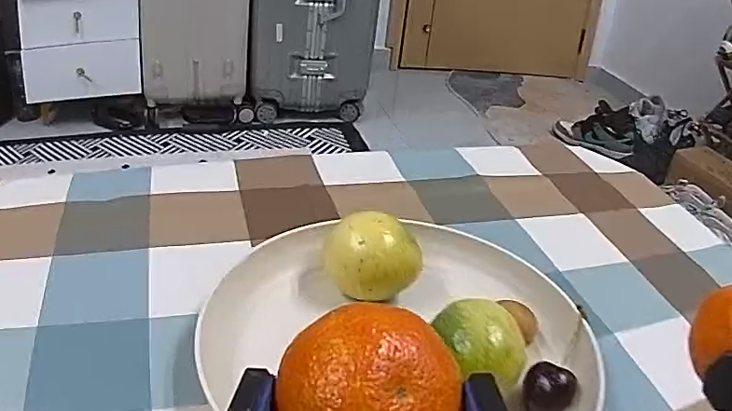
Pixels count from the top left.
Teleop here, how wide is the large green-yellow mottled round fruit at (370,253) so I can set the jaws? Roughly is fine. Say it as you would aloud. Forty-seven millimetres
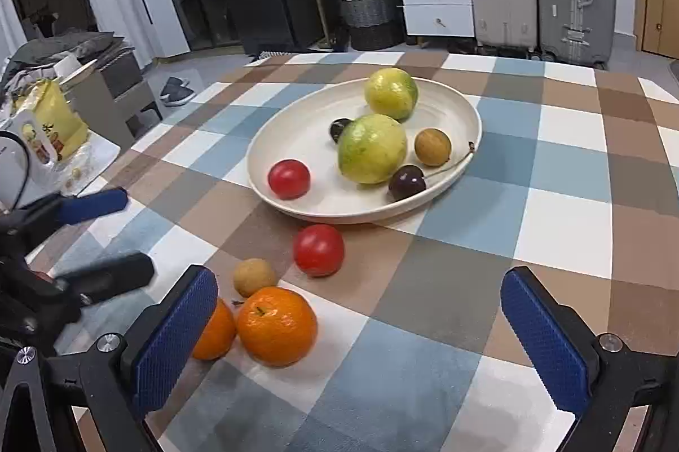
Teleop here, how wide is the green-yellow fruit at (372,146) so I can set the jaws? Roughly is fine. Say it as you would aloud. Forty-eight millimetres
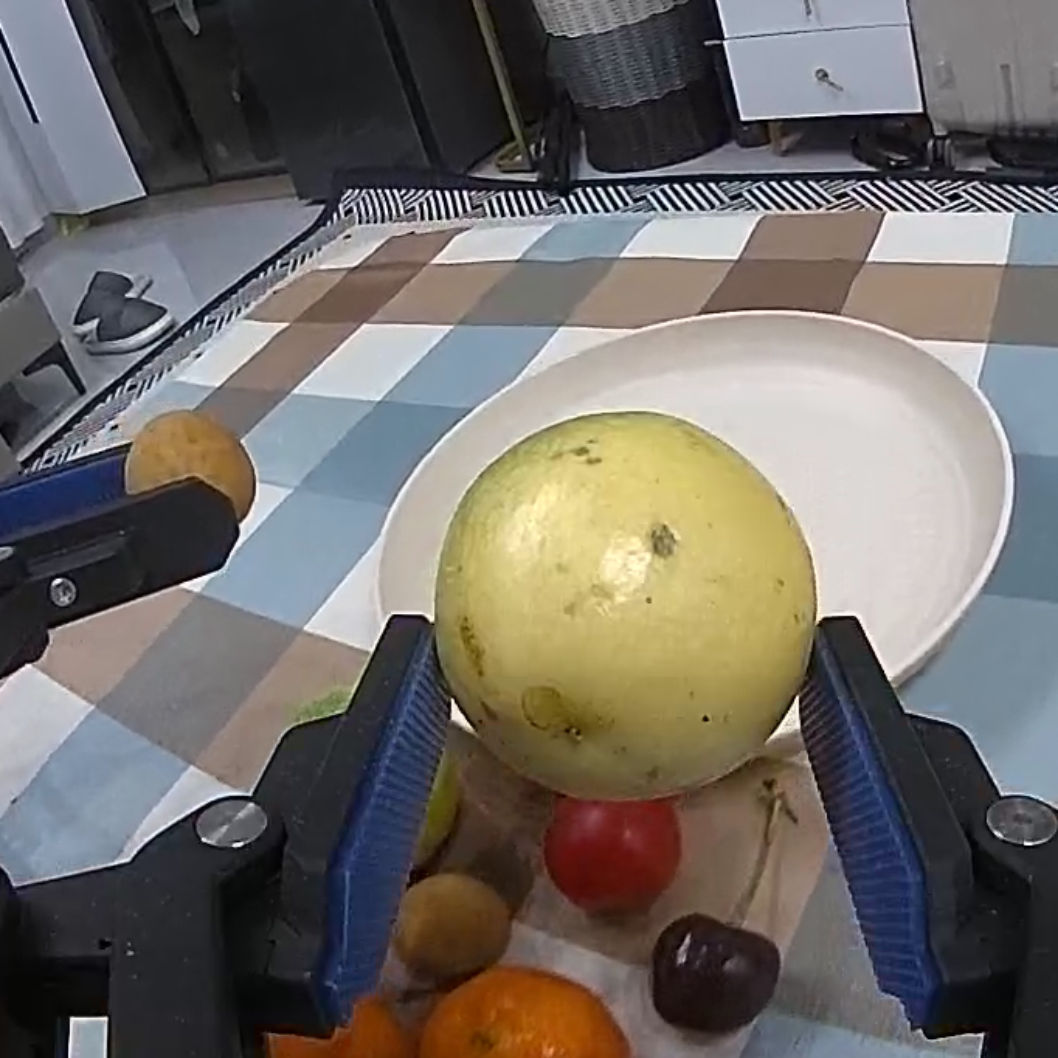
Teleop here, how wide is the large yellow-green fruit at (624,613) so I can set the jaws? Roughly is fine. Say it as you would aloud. Forty-three millimetres
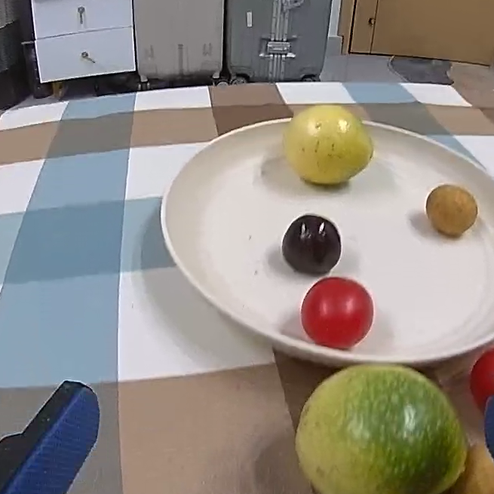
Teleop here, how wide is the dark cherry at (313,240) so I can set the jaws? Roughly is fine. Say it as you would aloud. Twenty-eight millimetres
